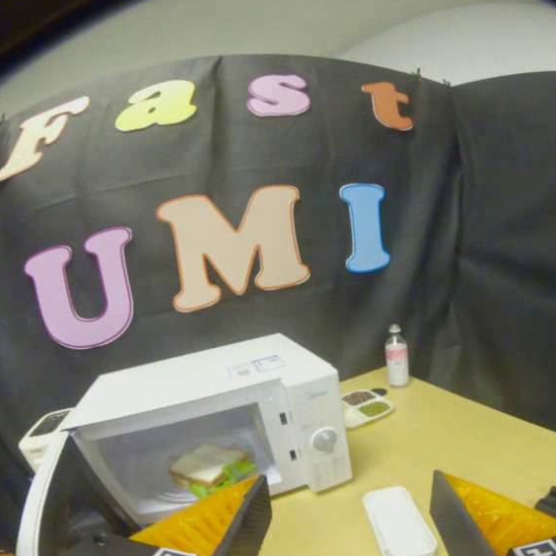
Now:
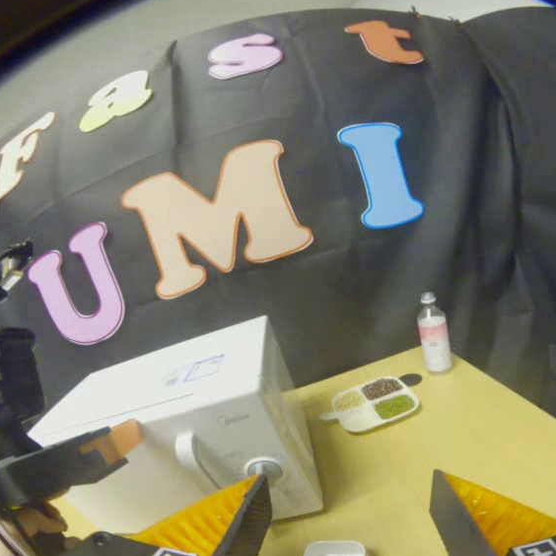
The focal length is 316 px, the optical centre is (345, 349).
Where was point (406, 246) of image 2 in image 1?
[375, 288]
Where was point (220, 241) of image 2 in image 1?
[238, 266]
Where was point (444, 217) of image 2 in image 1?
[404, 266]
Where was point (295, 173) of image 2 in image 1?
[303, 218]
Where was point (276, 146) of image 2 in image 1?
[294, 192]
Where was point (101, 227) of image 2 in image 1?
[126, 232]
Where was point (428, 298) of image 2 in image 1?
[394, 328]
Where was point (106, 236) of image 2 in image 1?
[130, 242]
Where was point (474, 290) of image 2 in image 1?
[419, 326]
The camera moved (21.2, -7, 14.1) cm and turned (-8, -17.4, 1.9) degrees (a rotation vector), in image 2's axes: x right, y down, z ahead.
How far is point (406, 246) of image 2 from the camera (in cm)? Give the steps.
In image 1: (375, 288)
Lens distortion: too large to triangulate
Depth ≈ 71.0 cm
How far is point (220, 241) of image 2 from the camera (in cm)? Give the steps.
In image 1: (238, 266)
Lens distortion: too large to triangulate
Depth ≈ 59.5 cm
